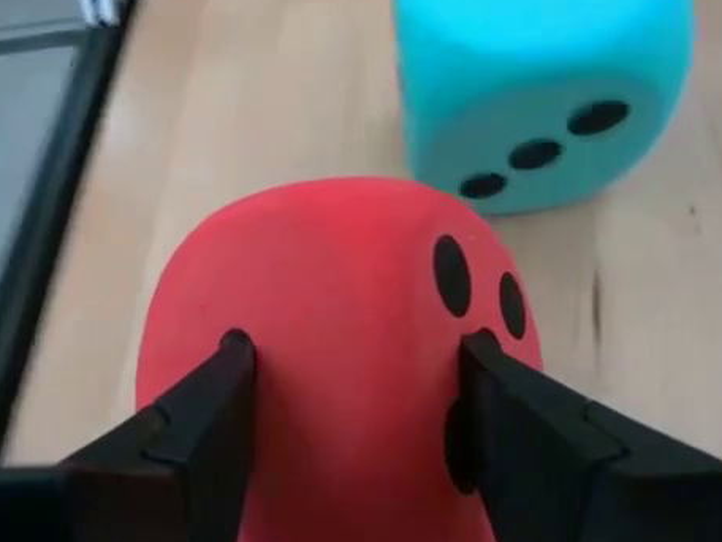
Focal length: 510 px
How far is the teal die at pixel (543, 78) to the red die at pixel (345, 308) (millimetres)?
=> 100
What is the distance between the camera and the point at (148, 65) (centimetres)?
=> 28.3
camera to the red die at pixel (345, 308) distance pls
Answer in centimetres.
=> 9.1
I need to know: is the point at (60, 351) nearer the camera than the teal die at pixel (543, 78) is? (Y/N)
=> N
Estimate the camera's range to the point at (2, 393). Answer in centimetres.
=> 20.9
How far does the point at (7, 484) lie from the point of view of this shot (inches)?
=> 1.3
